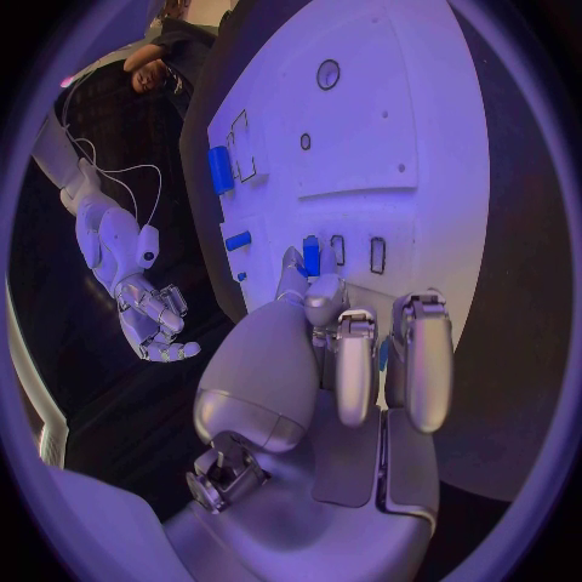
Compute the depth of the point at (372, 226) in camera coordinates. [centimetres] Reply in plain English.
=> The point at (372, 226) appears at a camera distance of 11.3 cm.
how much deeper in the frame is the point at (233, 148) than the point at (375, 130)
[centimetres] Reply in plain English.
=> In this image, the point at (233, 148) is behind the point at (375, 130) by roughly 11.1 cm.
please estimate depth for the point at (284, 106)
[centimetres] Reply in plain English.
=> The point at (284, 106) appears at a camera distance of 12.6 cm.
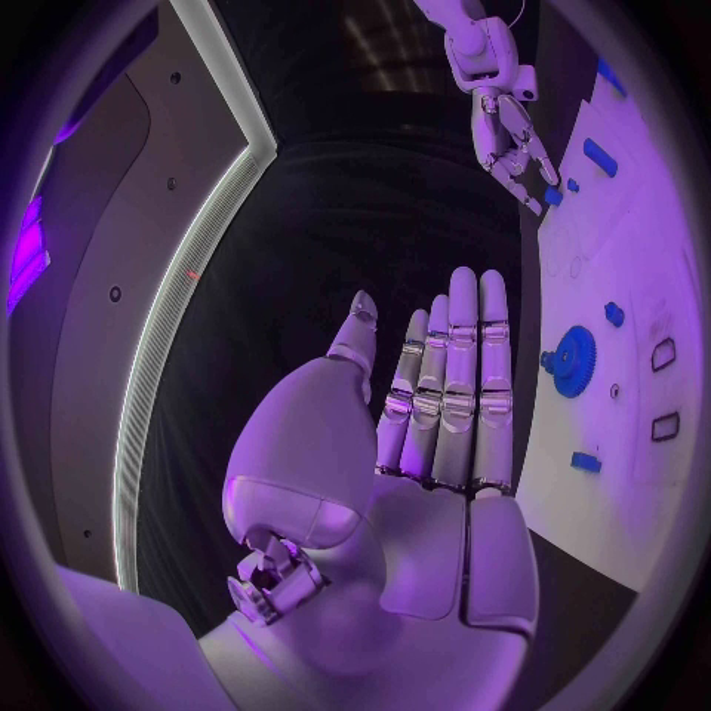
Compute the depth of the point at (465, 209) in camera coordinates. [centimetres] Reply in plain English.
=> The point at (465, 209) appears at a camera distance of 61.4 cm.
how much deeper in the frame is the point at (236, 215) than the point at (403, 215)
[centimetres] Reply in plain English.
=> In this image, the point at (236, 215) is behind the point at (403, 215) by roughly 35.5 cm.
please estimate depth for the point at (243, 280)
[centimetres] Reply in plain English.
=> The point at (243, 280) appears at a camera distance of 81.1 cm.
